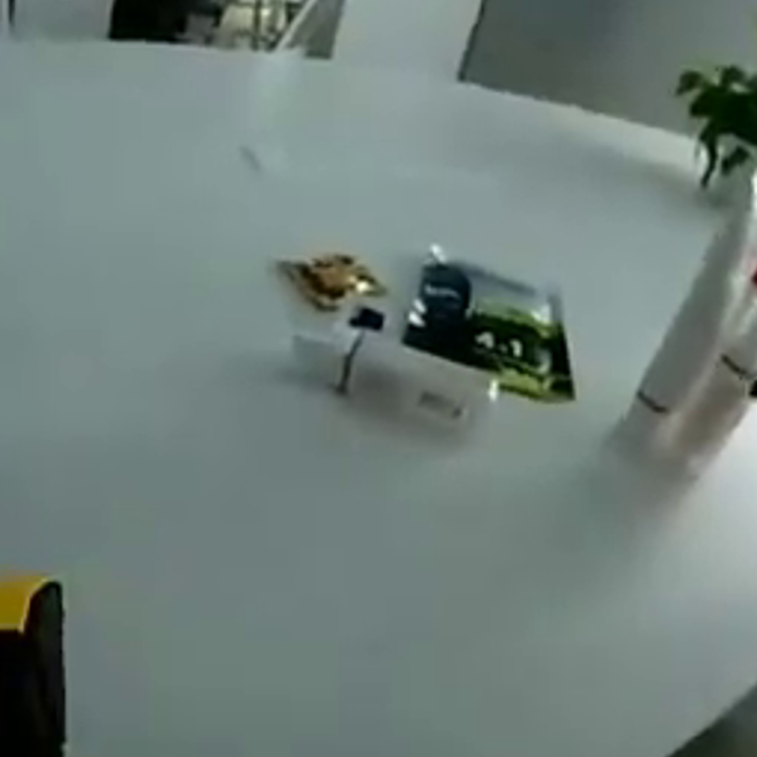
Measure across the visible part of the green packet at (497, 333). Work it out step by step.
Physical span ~ 12.2 cm
Edge pixels: (411, 305), (569, 356)
Apparent span = sqrt((569 - 411)**2 + (356 - 305)**2) = 166 px
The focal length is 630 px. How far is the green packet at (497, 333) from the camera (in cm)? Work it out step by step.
Distance = focal length * physical span / apparent span = 630 * 12.2 / 166 = 46.3 cm
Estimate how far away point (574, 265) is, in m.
0.609
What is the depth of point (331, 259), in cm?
48.0
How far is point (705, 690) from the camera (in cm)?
23.5
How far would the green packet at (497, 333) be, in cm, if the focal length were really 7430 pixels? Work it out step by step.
Distance = focal length * physical span / apparent span = 7430 * 12.2 / 166 = 546.1 cm
